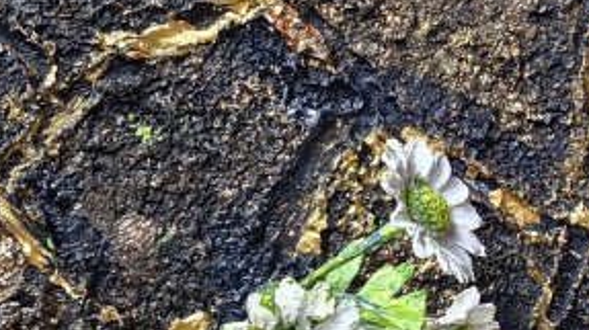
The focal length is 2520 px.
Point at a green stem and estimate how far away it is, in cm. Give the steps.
Location: (354, 253)
Endpoints: (302, 283), (399, 228)
Apparent span = √((399 - 302)² + (283 - 228)²) = 112 px
Real span ≈ 2.3 cm
Depth = focal length × real span / apparent span = 2520 × 2.3 / 112 = 51.8 cm
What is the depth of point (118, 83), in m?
0.568
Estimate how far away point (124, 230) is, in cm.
56.6
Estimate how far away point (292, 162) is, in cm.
56.9
